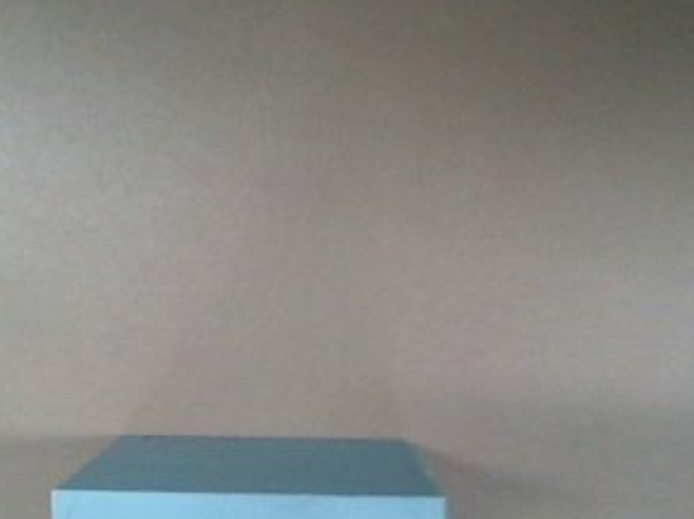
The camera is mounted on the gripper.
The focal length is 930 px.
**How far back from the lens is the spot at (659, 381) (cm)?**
It's roughly 28.8 cm from the lens.

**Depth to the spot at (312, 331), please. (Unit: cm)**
It's roughly 28.2 cm from the lens.

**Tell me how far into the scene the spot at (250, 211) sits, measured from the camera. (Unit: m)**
0.282 m, roughly.

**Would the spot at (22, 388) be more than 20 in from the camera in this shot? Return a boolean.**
false

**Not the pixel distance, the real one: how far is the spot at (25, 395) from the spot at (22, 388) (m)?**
The distance is about 0.002 m.

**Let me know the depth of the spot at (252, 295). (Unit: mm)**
Maybe 282 mm.

